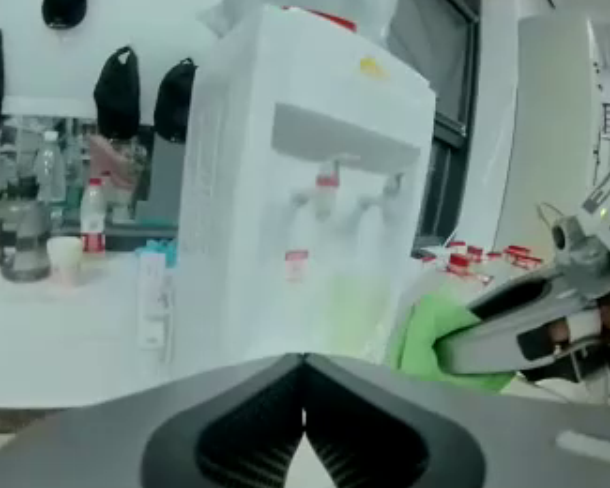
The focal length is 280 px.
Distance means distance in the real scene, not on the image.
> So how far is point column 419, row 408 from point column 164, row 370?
63.8 cm.
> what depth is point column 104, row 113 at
60.5 cm.
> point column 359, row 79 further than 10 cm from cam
Yep.
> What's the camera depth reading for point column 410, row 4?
104.0 cm.
